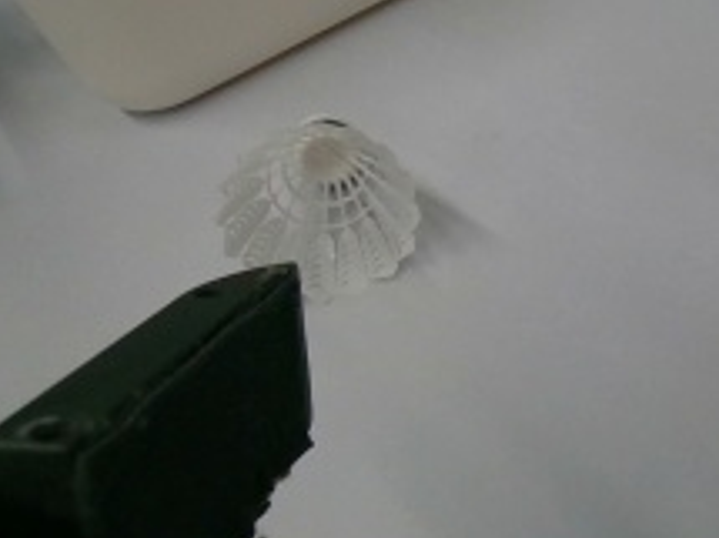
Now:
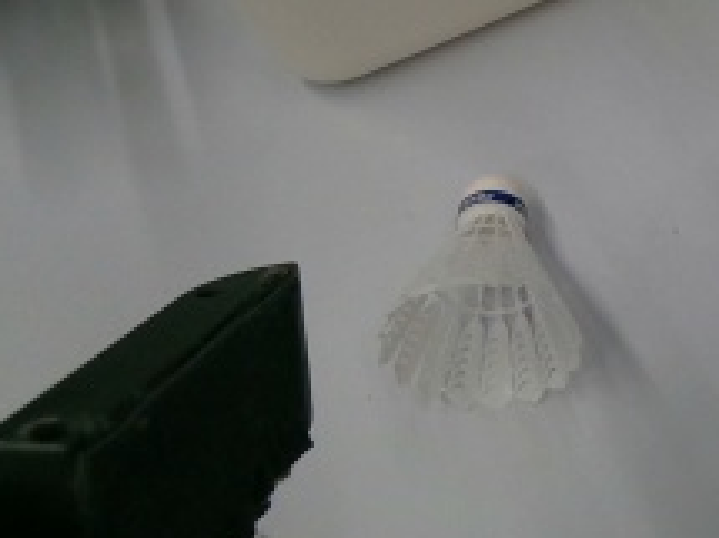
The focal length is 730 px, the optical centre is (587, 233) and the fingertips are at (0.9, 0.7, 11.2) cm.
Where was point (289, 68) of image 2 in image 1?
[110, 97]
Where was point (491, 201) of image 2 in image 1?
[319, 127]
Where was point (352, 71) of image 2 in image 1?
[174, 98]
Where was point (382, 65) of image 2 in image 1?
[202, 90]
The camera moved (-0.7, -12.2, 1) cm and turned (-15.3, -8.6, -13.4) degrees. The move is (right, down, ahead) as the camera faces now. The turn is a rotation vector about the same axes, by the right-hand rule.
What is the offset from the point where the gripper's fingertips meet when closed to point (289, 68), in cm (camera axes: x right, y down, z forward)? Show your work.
Match in image 1: (110, 97)
Lens distortion: small
With the camera's turn undone = (110, 97) rotated by (15.3, 8.6, 13.4) degrees = (279, -200)
Disparity in y = -200 - 68 = -268 px
Pixels from centre = -200 - 233 = -433 px
Depth = (focal length * move down - pixels from centre * move ahead) / disparity = (730 * (-12.2) - (-433) * 1) / (-268) = (-8906 - (-433)) / (-268) = -8473 / (-268) = 31.6 cm
Right of the camera = (x - centre x) * depth / focal length = (289 - 587) * 31.6 / 730 = -12.9 cm
Down from the camera = (y - centre y) * depth / focal length = (68 - 233) * 31.6 / 730 = -7.1 cm
From the fingertips = (right, down, depth) - fingertips = (-12.9, -7.1, 31.6) - (0.9, 0.7, 11.2) = (-13.8, -7.8, 20.4) cm
Between the fingers? no
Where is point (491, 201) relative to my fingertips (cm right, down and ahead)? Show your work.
Match in image 1: (319, 127)
Lens distortion: small
With the camera's turn undone = (319, 127) rotated by (15.3, 8.6, 13.4) degrees = (476, -126)
Disparity in y = -126 - 201 = -327 px
Pixels from centre = -126 - 233 = -359 px
Depth = (focal length * move down - pixels from centre * move ahead) / disparity = (730 * (-12.2) - (-359) * 1) / (-327) = (-8906 - (-359)) / (-327) = -8547 / (-327) = 26.1 cm
Right of the camera = (x - centre x) * depth / focal length = (491 - 587) * 26.1 / 730 = -3.4 cm
Down from the camera = (y - centre y) * depth / focal length = (201 - 233) * 26.1 / 730 = -1.1 cm
From the fingertips = (right, down, depth) - fingertips = (-3.4, -1.1, 26.1) - (0.9, 0.7, 11.2) = (-4.3, -1.8, 14.9) cm
Between the fingers? no
